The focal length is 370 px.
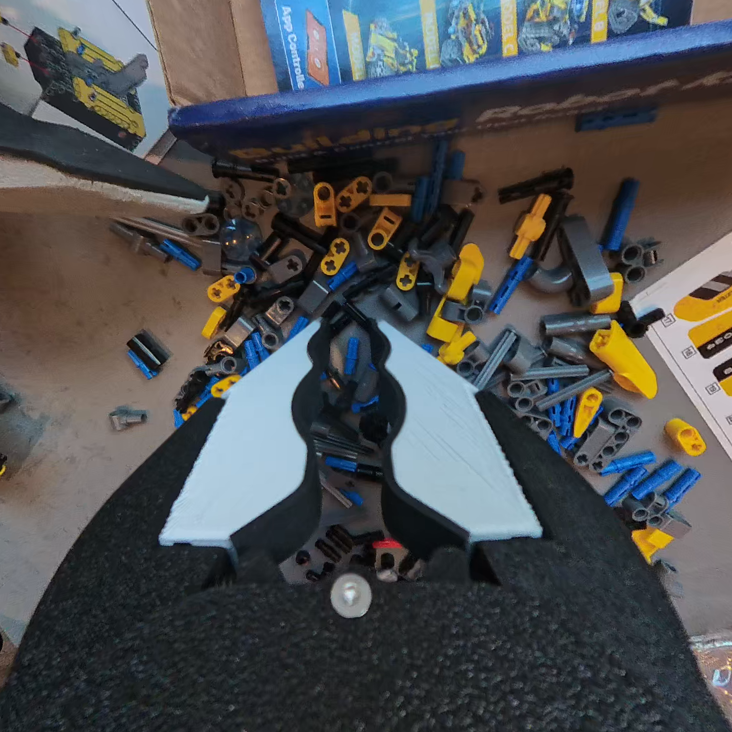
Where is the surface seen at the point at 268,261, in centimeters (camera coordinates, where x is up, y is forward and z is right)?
(4.2, 14.5, -4.0)

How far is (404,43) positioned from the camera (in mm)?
115

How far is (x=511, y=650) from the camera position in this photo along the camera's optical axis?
0.156 feet

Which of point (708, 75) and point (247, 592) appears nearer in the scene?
point (247, 592)

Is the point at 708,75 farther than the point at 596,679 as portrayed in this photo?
Yes

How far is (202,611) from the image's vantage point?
0.05 metres

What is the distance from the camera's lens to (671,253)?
14.3 cm

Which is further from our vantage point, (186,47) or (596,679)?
(186,47)

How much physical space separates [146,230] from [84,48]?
6.2 cm

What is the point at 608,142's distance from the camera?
0.13 metres

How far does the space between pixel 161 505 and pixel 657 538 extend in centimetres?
21.8

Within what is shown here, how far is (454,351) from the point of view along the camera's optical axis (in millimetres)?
153

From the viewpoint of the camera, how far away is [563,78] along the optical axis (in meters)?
0.08

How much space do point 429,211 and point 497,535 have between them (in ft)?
0.37

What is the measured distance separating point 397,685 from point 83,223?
7.35 inches

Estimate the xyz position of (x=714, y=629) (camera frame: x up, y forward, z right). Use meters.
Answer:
(-0.143, 0.210, 0.190)

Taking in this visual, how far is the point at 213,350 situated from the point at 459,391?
0.11m

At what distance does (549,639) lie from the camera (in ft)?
0.16

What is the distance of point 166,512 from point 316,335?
0.232 feet

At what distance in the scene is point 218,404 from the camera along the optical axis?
0.299ft

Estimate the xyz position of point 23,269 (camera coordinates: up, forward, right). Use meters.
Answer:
(0.043, 0.155, -0.151)
